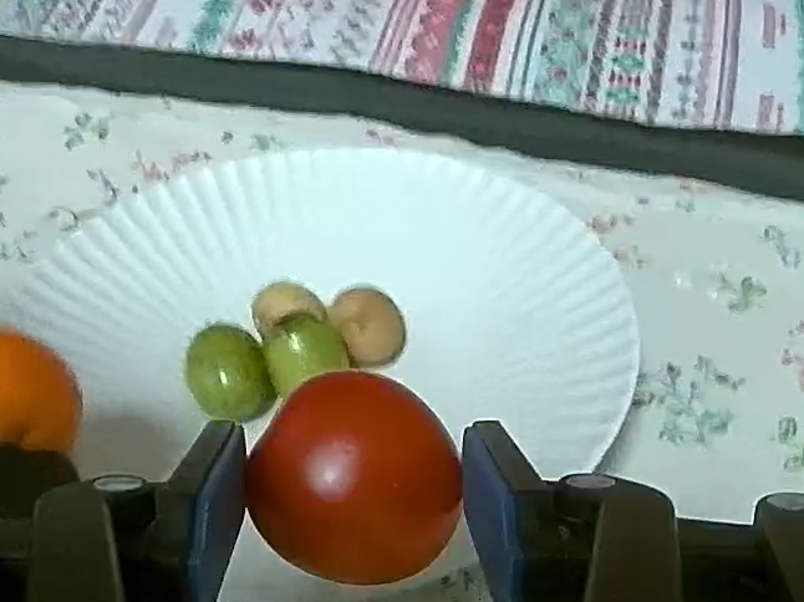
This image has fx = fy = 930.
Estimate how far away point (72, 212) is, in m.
0.422
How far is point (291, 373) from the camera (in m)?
0.296
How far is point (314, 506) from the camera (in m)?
0.138
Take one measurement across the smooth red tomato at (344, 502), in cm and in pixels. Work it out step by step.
Real size ≈ 3.4 cm
Opposite edges: (301, 568), (416, 395)
Size in pixels = √((416 - 301)² + (568 - 395)²) = 208 px
